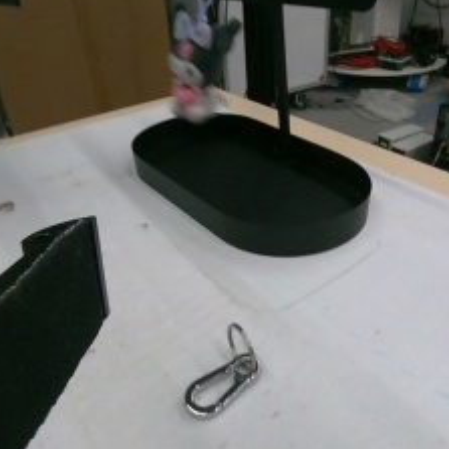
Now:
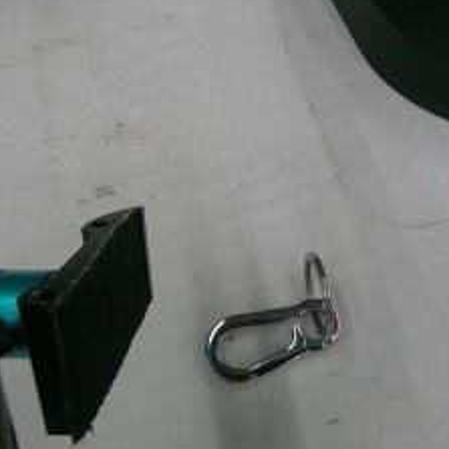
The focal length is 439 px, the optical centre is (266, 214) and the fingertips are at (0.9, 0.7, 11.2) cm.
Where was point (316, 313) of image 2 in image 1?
[244, 363]
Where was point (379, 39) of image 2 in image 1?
[232, 229]
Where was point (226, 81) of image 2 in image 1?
[148, 274]
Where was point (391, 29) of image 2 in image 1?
[235, 220]
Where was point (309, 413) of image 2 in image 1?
[260, 416]
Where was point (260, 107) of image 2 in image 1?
[174, 281]
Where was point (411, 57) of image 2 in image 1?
[250, 229]
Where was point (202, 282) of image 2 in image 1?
[170, 376]
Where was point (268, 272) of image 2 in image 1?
[208, 356]
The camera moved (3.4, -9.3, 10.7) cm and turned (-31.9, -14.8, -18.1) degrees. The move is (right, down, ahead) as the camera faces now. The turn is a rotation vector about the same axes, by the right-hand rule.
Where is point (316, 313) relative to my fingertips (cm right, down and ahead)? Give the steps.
Same point in image 1: (244, 363)
Lens distortion: small
Without the rotation = (244, 363) rotated by (31.9, 14.8, 18.1) degrees = (353, 119)
Disparity in y = 119 - 313 = -194 px
Pixels from centre = 119 - 214 = -95 px
Depth = (focal length × move down - pixels from centre × move ahead) / disparity = (439 × (-9.3) - (-95) × 10.7) / (-194) = (-4082.7 - (-1016.5)) / (-194) = -3066.2 / (-194) = 15.8 cm
Right of the camera = (x - centre x) × depth / focal length = (316 - 266) × 15.8 / 439 = 1.8 cm
Down from the camera = (y - centre y) × depth / focal length = (313 - 214) × 15.8 / 439 = 3.6 cm
Offset = (right, down, depth) - fingertips = (1.8, 3.6, 15.8) - (0.9, 0.7, 11.2) = (0.9, 2.9, 4.6) cm
Would the fingertips close on that exact spot? no
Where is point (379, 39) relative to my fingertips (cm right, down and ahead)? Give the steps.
Same point in image 1: (232, 229)
Lens distortion: small
Without the rotation = (232, 229) rotated by (31.9, 14.8, 18.1) degrees = (392, -31)
Disparity in y = -31 - 39 = -70 px
Pixels from centre = -31 - 214 = -245 px
Depth = (focal length × move down - pixels from centre × move ahead) / disparity = (439 × (-9.3) - (-245) × 10.7) / (-70) = (-4082.7 - (-2621.5)) / (-70) = -1461.2 / (-70) = 20.9 cm
Right of the camera = (x - centre x) × depth / focal length = (379 - 266) × 20.9 / 439 = 5.4 cm
Down from the camera = (y - centre y) × depth / focal length = (39 - 214) × 20.9 / 439 = -8.3 cm
Offset = (right, down, depth) - fingertips = (5.4, -8.3, 20.9) - (0.9, 0.7, 11.2) = (4.5, -9.0, 9.7) cm
Would the fingertips close on that exact spot? no
